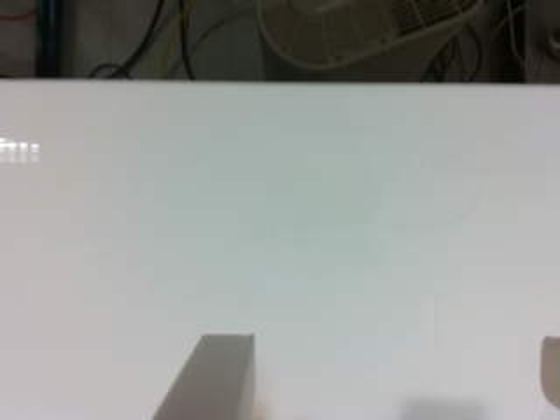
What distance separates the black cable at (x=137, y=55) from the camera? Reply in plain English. The camera sees the black cable at (x=137, y=55) at a depth of 150.0 cm.
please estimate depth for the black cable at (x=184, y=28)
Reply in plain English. In camera coordinates, the black cable at (x=184, y=28) has a depth of 150.2 cm.
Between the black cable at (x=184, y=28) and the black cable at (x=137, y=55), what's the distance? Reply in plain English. distance from the black cable at (x=184, y=28) to the black cable at (x=137, y=55) is roughly 15.0 cm
